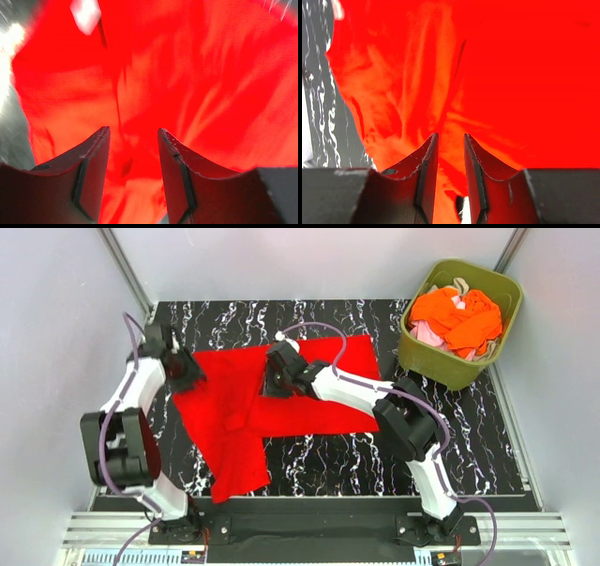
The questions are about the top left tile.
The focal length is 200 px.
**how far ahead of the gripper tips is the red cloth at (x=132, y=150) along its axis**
~4.9 centimeters

